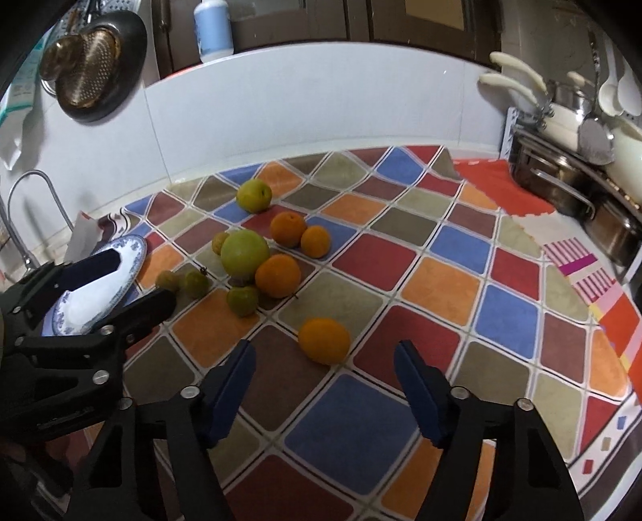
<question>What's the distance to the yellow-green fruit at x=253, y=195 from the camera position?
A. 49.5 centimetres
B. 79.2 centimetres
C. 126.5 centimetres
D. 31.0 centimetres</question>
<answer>D</answer>
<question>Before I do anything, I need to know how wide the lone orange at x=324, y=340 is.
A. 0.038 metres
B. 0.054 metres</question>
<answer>A</answer>
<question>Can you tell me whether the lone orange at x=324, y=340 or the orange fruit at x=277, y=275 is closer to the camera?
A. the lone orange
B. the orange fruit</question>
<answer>A</answer>
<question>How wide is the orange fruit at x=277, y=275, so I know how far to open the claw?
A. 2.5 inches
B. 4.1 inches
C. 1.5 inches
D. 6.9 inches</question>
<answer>C</answer>
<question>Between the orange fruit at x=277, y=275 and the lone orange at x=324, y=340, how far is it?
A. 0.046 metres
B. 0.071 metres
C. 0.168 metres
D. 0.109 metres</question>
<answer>B</answer>
